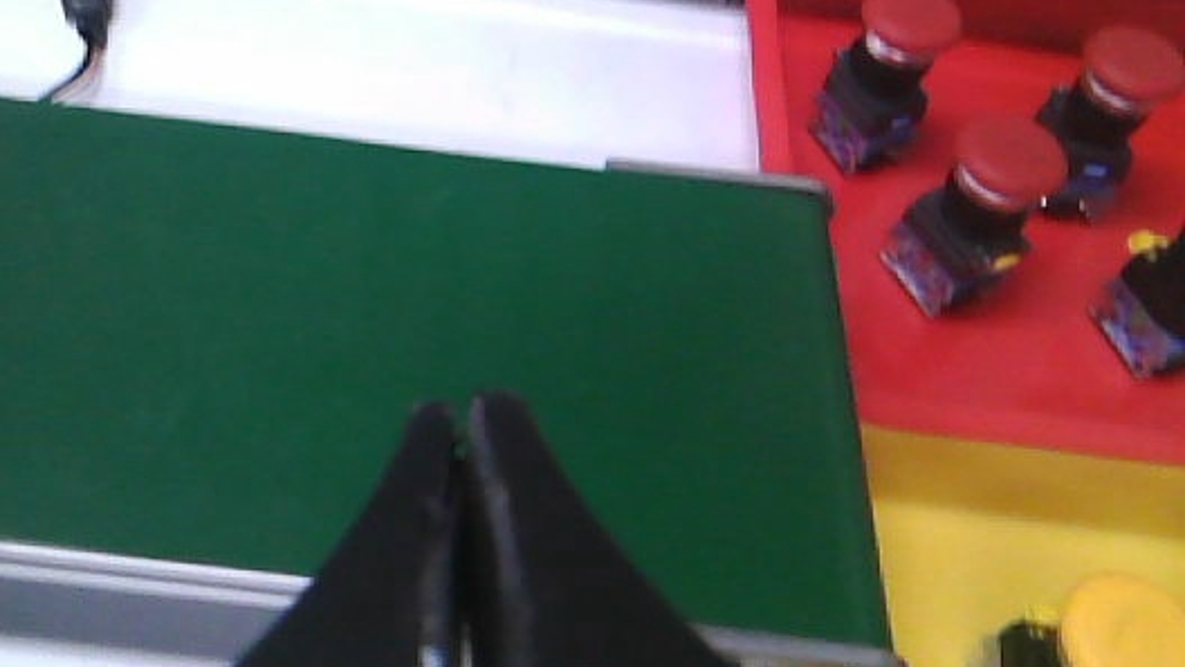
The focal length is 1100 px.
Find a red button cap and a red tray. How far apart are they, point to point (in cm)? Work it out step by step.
Red button cap: pixel (1013, 158), depth ≈ 38.2 cm
Red tray: pixel (1013, 367), depth ≈ 41.8 cm
Offset across the image ≈ 7.9 cm
Depth offset = 41.8 - 38.2 = 3.6 cm
Straight-line distance = √(offset across the image² + depth offset²) = √(7.9² + 3.6²) = 8.7 cm
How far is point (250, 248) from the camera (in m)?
0.35
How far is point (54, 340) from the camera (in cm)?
32.4
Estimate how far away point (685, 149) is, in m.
0.48
